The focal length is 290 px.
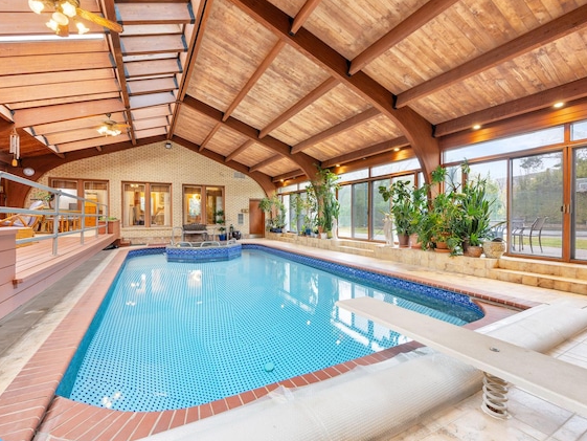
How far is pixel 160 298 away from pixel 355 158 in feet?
21.3

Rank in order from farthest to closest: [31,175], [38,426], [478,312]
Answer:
[31,175] → [478,312] → [38,426]

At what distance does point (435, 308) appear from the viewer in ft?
12.8

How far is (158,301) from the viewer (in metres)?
4.34

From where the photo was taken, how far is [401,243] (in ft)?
22.4

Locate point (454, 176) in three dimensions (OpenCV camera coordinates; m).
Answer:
(3.57, -0.97, 6.27)

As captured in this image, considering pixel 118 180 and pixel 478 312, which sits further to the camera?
pixel 118 180

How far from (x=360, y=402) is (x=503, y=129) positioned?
588cm

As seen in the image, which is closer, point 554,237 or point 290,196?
point 554,237

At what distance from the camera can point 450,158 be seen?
6.33m

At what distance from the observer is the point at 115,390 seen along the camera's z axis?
2.15m

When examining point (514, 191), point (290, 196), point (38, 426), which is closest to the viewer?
point (38, 426)

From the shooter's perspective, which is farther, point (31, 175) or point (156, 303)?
point (31, 175)

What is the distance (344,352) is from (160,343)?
1841 mm

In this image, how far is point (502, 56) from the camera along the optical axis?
3.82 metres

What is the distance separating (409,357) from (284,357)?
1137mm

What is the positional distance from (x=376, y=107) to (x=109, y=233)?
28.0 feet

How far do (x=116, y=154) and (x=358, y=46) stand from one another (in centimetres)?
1010

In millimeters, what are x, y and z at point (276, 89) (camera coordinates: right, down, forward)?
(-366, -2942, 6465)

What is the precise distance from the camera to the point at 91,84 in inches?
236

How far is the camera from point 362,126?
23.5ft

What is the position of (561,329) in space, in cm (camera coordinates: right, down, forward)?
(226, 92, 238)

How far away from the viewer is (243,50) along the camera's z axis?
5.48 meters
